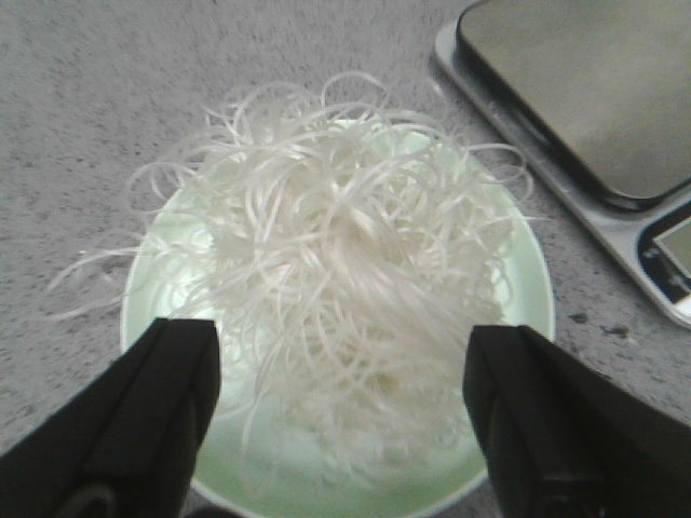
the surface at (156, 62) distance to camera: 33 cm
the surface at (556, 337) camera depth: 24 cm
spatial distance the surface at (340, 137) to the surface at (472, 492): 15 cm
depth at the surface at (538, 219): 26 cm
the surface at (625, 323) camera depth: 24 cm
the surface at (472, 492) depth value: 21 cm
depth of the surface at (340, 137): 20 cm
